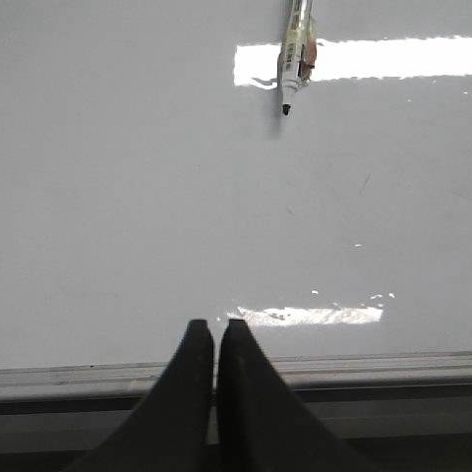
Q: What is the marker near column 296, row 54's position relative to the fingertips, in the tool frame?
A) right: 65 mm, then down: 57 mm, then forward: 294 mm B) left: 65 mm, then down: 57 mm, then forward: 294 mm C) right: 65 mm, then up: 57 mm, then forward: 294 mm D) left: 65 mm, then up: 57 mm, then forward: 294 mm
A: C)
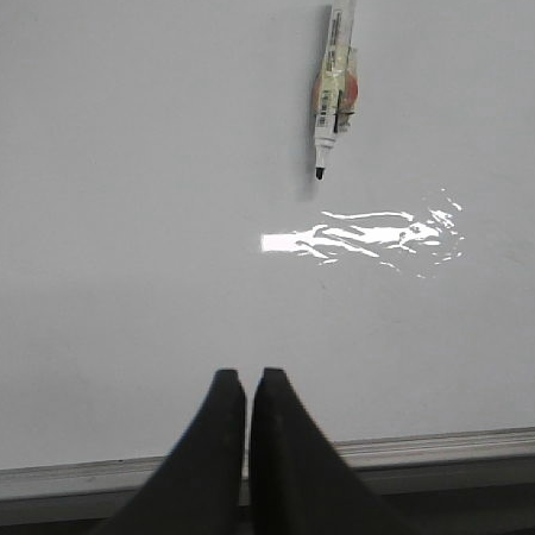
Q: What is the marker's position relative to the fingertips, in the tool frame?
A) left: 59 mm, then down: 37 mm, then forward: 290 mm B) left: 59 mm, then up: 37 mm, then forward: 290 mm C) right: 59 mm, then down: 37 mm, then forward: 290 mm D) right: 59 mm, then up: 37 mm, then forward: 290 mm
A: D)
